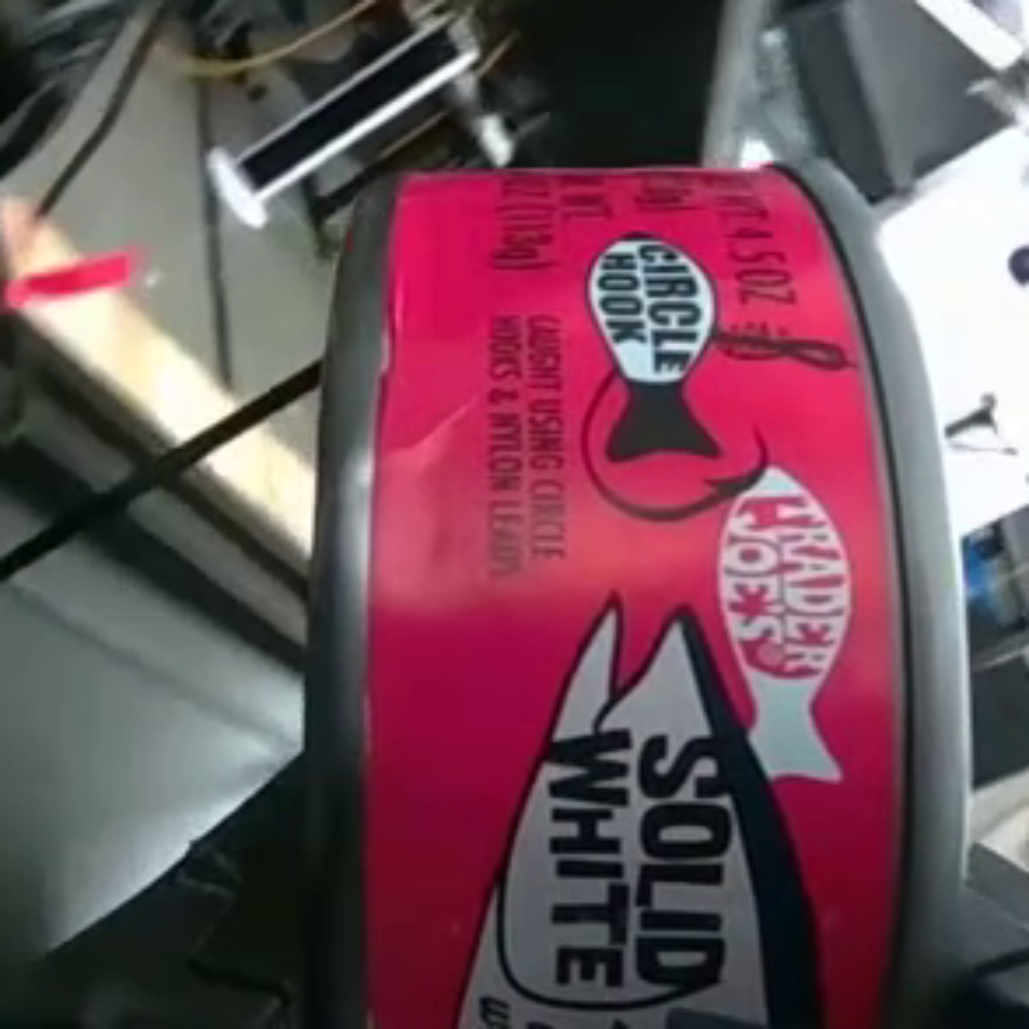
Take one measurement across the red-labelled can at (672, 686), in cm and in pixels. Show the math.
Actual size ≈ 3.3 cm
Endpoints: (313, 686), (960, 686)
Apparent size = 960 − 313 = 647 px
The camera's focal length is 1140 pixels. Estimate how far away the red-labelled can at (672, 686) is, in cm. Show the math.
Depth = focal length × actual size / apparent size = 1140 × 3.3 / 647 = 5.8 cm
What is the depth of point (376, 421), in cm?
6.3
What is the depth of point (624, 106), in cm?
16.0
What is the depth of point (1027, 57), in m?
3.427
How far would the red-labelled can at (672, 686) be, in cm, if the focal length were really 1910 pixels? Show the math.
Depth = focal length × actual size / apparent size = 1910 × 3.3 / 647 = 9.7 cm
